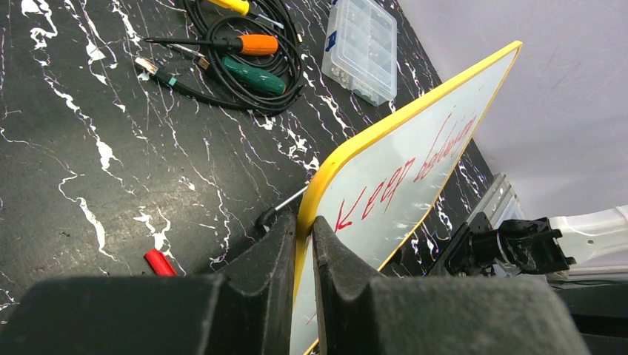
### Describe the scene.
A gripper's dark fingers are at a white board with a yellow edge and red handwriting, tilted above a dark surface with white marbled veins. Behind it are a coiled black cable, screwdrivers with colorful handles and a clear plastic box. A red object lies on the left, and part of a robotic-looking device is on the right.

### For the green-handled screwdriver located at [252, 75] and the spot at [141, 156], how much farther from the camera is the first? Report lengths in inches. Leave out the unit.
3.5

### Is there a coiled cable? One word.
Yes

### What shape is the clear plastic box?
The clear plastic box is rectangular.

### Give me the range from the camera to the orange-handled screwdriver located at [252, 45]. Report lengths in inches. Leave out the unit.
16.3

